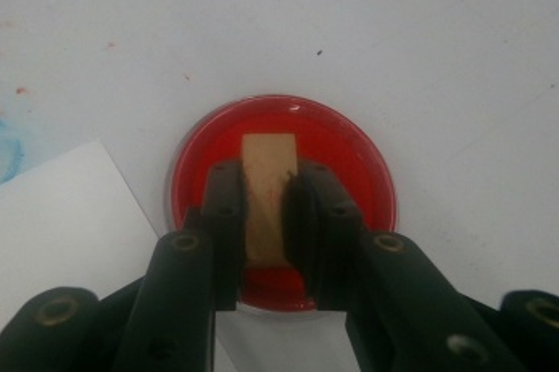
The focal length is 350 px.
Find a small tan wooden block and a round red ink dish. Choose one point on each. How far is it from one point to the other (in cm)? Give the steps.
Small tan wooden block: pixel (268, 150), depth ≈ 9.6 cm
Round red ink dish: pixel (334, 144), depth ≈ 12.8 cm
Difference across the image ≈ 2.7 cm
Depth difference = 12.8 - 9.6 = 3.2 cm
Distance = √(difference across the image² + depth difference²) = √(2.7² + 3.2²) = 4.2 cm
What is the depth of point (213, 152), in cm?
12.3
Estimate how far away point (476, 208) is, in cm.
13.8
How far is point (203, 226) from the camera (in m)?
0.08
